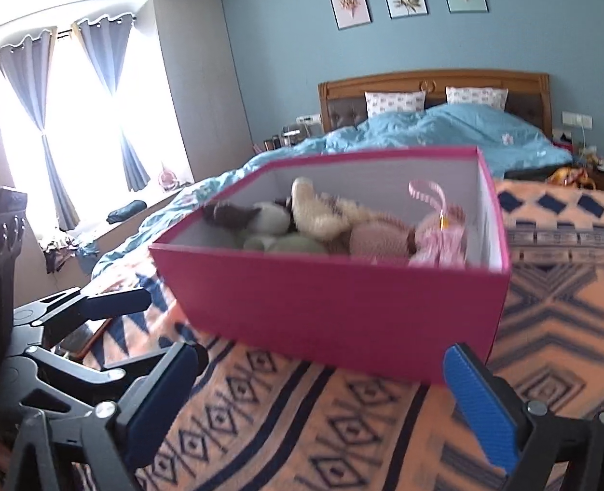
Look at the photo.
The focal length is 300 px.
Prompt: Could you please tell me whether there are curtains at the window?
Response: Yes, there are tied-back curtains at the window.

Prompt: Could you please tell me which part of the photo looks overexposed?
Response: The window area on the left

Prompt: Point x=473, y=154 vs the headboard at x=432, y=85: is the first one nearer the camera? (yes/no)
Response: Yes

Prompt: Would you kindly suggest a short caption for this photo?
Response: Pink box of soft toys in a bedroom

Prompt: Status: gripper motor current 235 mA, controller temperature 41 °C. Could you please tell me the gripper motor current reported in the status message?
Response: 235 mA

